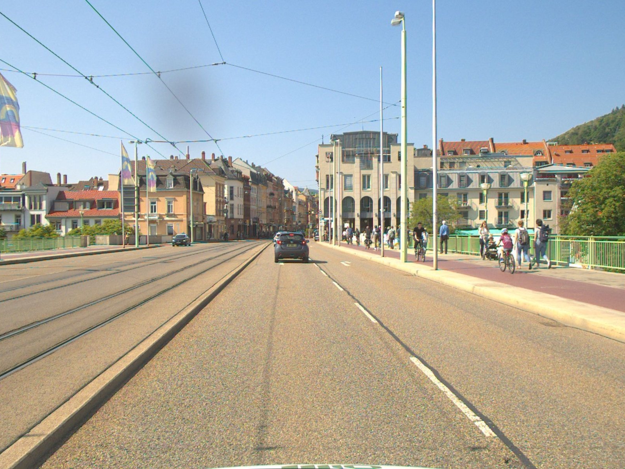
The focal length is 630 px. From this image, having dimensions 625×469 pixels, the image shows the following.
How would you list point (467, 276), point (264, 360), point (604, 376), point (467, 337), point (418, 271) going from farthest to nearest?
point (418, 271)
point (467, 276)
point (467, 337)
point (264, 360)
point (604, 376)

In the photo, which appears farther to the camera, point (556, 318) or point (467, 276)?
point (467, 276)

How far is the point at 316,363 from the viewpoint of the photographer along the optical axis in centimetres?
746

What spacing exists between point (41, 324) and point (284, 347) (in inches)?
167

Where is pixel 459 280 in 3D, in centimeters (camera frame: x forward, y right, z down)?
(1775, 411, 121)

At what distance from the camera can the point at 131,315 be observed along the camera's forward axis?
35.1ft

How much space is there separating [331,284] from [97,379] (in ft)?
40.9

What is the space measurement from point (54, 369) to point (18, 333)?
2854mm

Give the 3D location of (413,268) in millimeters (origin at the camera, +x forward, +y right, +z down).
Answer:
(23793, 3803, 1228)

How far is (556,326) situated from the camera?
34.1 ft

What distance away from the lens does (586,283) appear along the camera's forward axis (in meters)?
15.4

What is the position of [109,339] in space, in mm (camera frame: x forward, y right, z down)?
(8455, -2744, 1342)

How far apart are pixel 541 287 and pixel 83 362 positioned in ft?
36.1

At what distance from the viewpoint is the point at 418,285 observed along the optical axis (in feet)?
59.9

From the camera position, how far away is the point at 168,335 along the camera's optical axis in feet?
28.5

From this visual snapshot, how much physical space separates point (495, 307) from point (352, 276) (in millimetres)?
9185

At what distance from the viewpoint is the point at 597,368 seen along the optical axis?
23.7 feet

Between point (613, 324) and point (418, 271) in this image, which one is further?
point (418, 271)

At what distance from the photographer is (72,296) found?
13.9 meters

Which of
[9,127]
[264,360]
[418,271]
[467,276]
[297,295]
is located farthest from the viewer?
[9,127]

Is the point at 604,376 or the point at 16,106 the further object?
the point at 16,106

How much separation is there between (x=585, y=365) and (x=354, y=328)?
11.7 ft

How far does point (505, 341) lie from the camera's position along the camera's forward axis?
8934 millimetres
